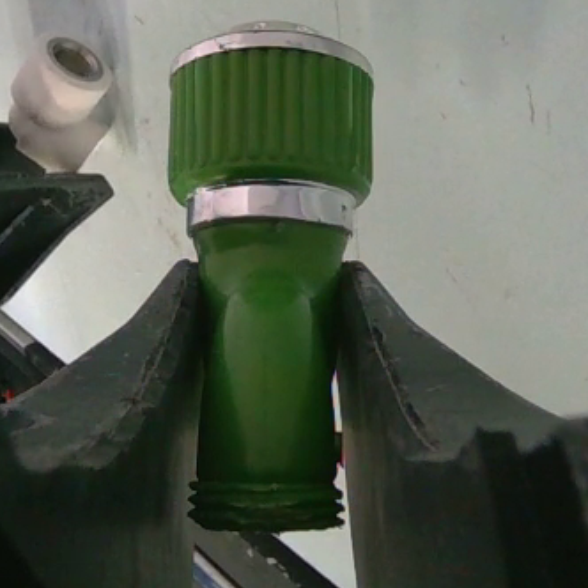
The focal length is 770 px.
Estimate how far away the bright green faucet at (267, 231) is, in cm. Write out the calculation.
Actual span ≈ 7.8 cm
Endpoints: (262, 530), (272, 26)
Apparent span = sqrt((272 - 262)^2 + (530 - 26)^2) = 504 px
Depth = focal length * actual span / apparent span = 770 * 7.8 / 504 = 11.9 cm
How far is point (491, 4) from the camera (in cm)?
19.7
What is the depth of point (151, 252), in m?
0.381
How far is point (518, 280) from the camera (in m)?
0.216
